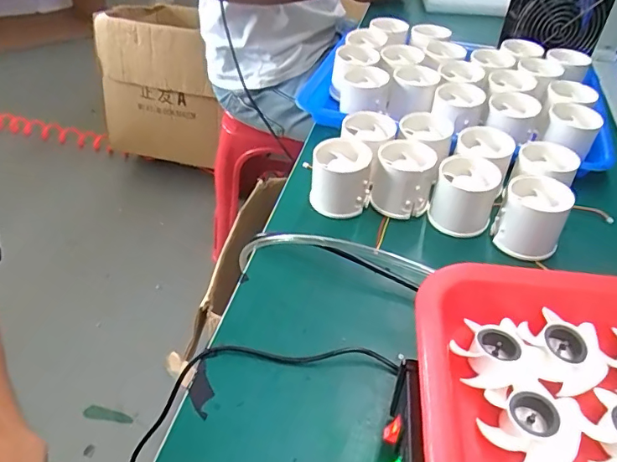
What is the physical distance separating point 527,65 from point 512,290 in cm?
40.6

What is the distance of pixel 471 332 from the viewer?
0.275 metres

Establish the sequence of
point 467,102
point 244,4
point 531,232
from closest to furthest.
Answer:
point 531,232
point 467,102
point 244,4

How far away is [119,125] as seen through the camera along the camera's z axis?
1.608m

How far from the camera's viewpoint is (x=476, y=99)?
0.524 m

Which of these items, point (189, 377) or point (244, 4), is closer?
point (189, 377)

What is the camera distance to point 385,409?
317 millimetres

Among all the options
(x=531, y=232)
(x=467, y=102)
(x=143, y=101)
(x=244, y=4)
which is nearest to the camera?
(x=531, y=232)

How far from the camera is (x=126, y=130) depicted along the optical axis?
1.611 metres

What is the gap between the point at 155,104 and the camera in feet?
4.988

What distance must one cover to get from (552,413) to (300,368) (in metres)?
0.163

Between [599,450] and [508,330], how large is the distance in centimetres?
6.7

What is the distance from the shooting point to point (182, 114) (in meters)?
1.520

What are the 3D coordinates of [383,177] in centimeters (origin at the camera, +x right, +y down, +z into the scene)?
(6.7, -4.7, 44.1)

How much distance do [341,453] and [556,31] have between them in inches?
24.99

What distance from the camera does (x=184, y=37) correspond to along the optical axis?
4.523 ft

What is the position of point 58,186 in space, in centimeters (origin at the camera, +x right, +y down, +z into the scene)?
(-92.1, -16.5, 186.0)

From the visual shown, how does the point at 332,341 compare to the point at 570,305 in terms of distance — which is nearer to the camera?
the point at 570,305

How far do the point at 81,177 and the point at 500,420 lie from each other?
190.9cm

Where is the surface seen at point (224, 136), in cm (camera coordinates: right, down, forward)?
(-20.0, -22.6, 118.8)

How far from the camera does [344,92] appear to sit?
0.577 m

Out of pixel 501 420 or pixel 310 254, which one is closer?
pixel 501 420

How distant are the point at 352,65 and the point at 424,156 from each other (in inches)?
7.31
